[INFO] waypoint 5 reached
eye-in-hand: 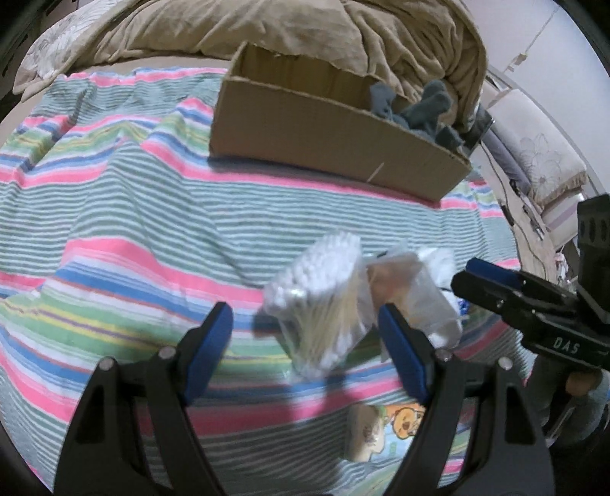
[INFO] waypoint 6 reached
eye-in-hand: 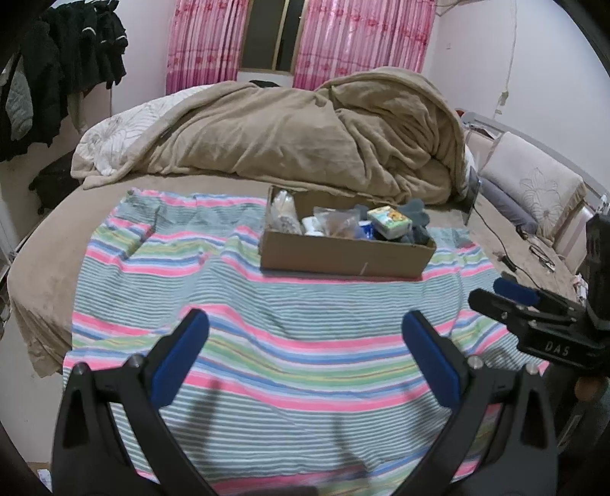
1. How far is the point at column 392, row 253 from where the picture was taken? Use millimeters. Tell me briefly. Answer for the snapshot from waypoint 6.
Looks like 309 millimetres.
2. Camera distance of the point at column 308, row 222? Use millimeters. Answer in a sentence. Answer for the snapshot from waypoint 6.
It's roughly 357 millimetres from the lens.
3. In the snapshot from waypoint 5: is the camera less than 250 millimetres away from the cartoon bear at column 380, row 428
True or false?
true
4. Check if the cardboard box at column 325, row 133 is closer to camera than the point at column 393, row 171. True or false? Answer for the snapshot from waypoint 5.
true
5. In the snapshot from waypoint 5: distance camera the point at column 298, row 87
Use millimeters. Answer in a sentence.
The point at column 298, row 87 sits about 220 millimetres away.
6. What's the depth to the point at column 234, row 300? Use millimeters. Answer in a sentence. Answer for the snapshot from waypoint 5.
That's 136 millimetres.
